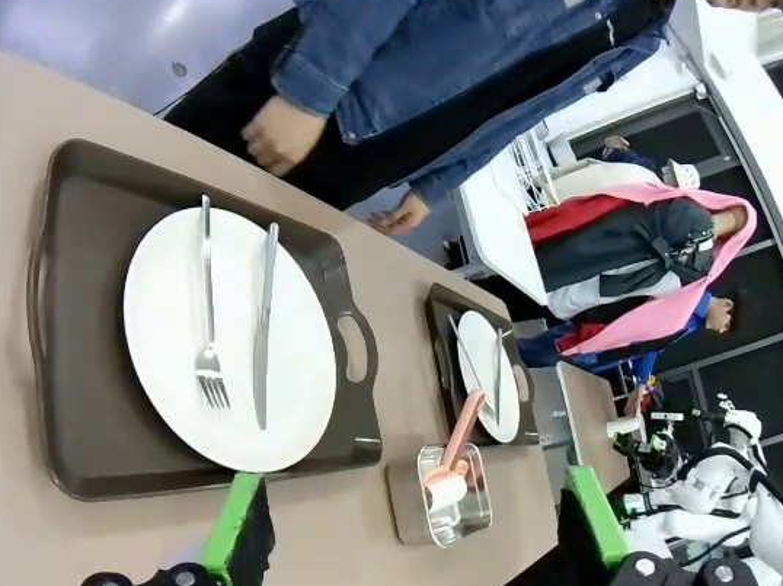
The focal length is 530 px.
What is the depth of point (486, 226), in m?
1.388
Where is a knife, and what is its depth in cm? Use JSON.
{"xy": [261, 339], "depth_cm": 50.1}
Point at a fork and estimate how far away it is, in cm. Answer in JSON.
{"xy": [210, 380], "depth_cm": 43.4}
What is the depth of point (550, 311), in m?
2.098
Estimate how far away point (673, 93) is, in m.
3.801
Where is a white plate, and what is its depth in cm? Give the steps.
Position in the image: (478, 335)
Edge pixels: (472, 312), (505, 443)
Span in pixels = √((505 - 472)² + (443 - 312)²) = 135 px
Real span ≈ 25.5 cm
Distance = focal length × real span / span in pixels = 530 × 25.5 / 135 = 100.1 cm
